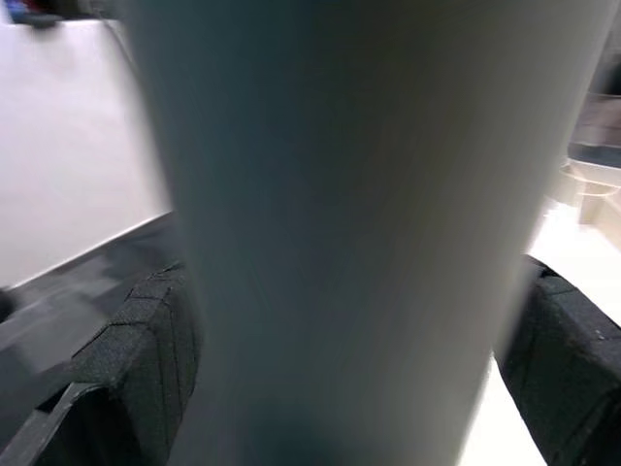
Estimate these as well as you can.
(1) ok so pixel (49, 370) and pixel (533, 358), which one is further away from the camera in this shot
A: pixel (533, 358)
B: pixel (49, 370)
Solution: B: pixel (49, 370)
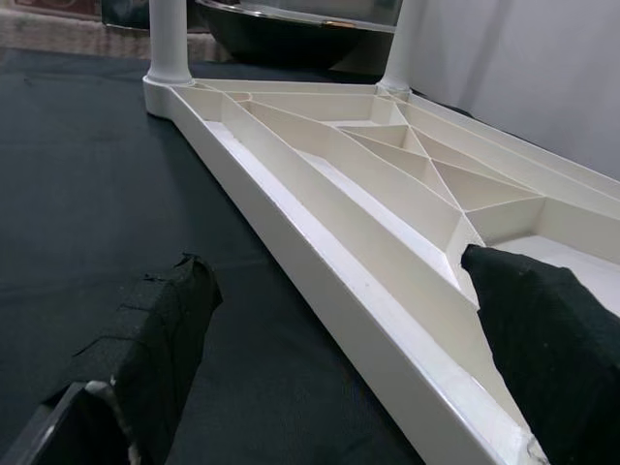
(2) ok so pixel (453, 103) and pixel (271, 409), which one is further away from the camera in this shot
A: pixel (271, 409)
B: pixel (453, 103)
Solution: B: pixel (453, 103)
